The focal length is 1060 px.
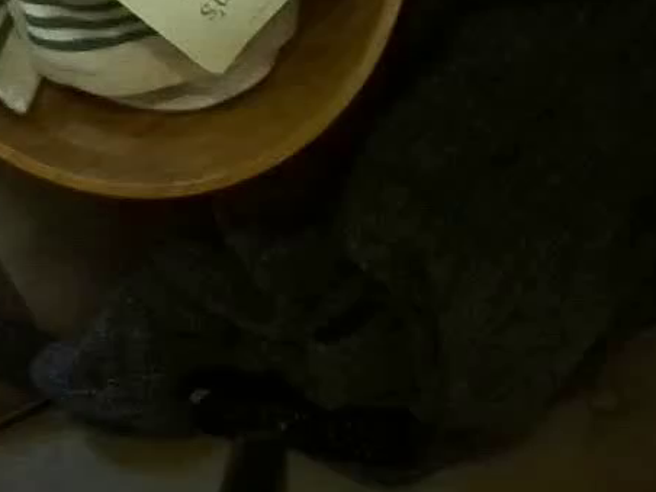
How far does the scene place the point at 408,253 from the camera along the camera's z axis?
0.603 meters

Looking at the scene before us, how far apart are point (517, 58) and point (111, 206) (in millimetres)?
297

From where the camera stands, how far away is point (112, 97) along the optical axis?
61.0 cm

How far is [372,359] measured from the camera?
658 mm

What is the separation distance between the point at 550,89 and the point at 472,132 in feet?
0.168

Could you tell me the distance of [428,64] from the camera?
59.8 cm

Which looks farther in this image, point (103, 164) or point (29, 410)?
point (29, 410)

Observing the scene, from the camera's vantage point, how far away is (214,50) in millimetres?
573

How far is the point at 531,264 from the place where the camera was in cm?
61.0

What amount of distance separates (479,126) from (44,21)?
0.783 ft

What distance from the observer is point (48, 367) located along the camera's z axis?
76.2cm

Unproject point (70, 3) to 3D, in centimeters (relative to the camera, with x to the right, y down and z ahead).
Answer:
(-13.3, -12.4, 57.3)

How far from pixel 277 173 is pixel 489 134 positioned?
129 mm

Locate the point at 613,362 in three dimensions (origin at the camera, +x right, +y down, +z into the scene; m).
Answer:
(0.203, 0.083, 0.743)

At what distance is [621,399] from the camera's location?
726 mm

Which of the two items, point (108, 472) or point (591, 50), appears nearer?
point (591, 50)

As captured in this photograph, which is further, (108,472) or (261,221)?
(108,472)

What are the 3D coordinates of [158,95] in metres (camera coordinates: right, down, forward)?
(-0.093, -0.083, 0.607)

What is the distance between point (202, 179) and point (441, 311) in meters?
0.157

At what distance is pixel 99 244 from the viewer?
0.757 meters

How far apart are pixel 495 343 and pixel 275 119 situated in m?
0.185
